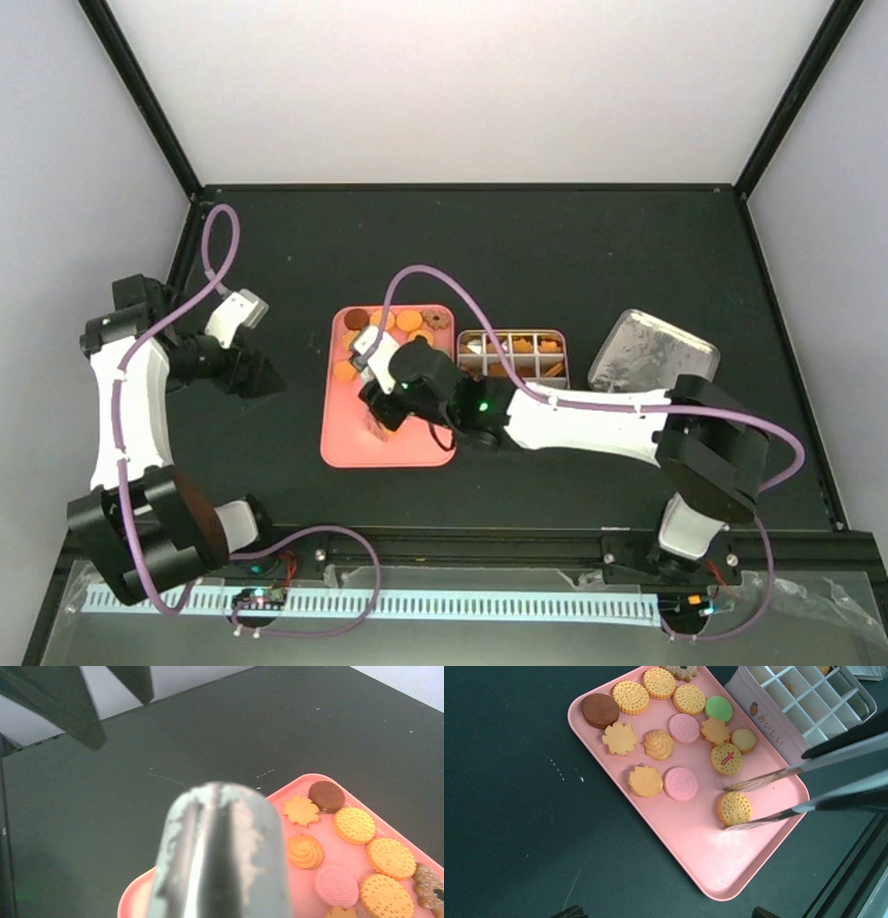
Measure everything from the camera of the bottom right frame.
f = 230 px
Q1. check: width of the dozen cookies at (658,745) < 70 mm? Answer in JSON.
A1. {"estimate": true}

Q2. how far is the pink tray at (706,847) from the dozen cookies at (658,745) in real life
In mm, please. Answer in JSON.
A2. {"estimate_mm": 140}

